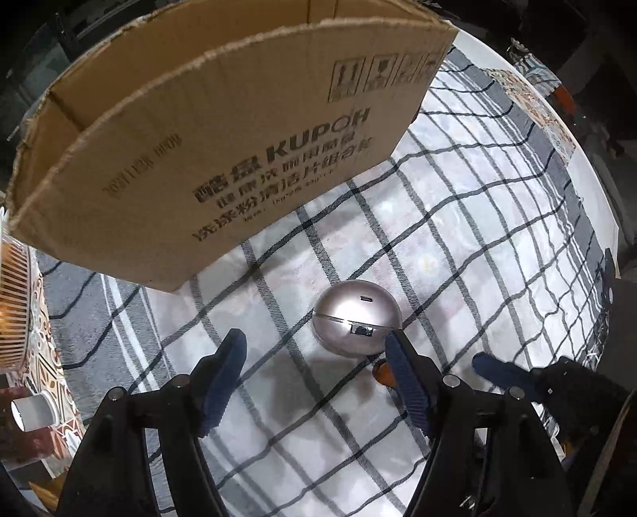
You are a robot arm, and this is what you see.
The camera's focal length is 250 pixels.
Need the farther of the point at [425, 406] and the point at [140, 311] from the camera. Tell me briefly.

The point at [140, 311] is further away.

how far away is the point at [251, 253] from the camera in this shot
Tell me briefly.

18.6 centimeters from the camera.

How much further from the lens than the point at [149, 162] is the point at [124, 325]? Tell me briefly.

The gap is 10.2 centimeters.

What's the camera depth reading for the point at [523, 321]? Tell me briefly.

18.8 centimeters.

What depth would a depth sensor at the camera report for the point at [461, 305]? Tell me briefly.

Its depth is about 18.8 centimeters.

